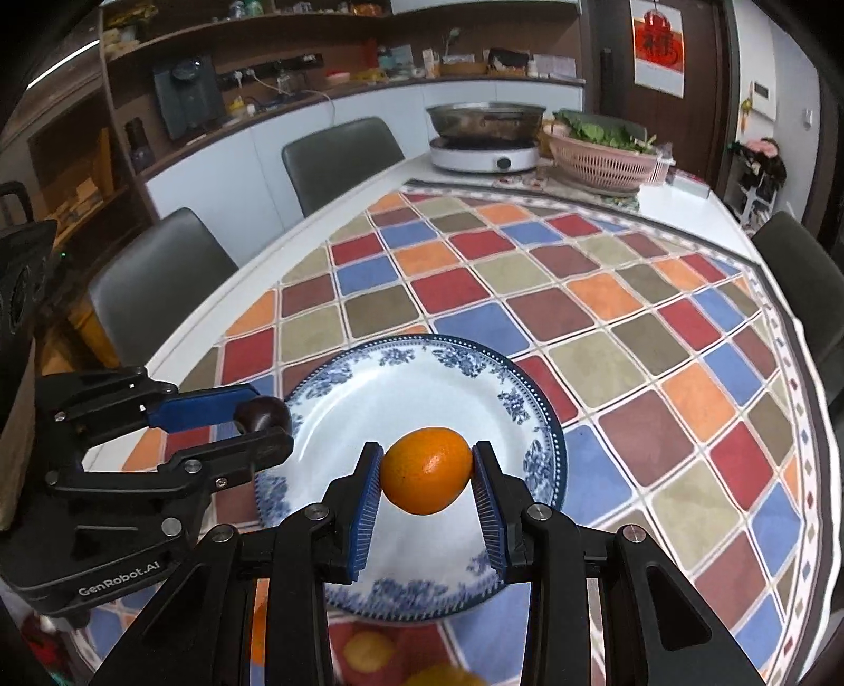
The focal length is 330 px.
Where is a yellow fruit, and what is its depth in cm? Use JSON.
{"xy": [426, 467], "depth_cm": 10.4}
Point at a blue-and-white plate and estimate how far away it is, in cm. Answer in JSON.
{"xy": [385, 389], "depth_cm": 25.5}
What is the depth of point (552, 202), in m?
0.469
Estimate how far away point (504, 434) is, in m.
0.216
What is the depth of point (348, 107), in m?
1.004
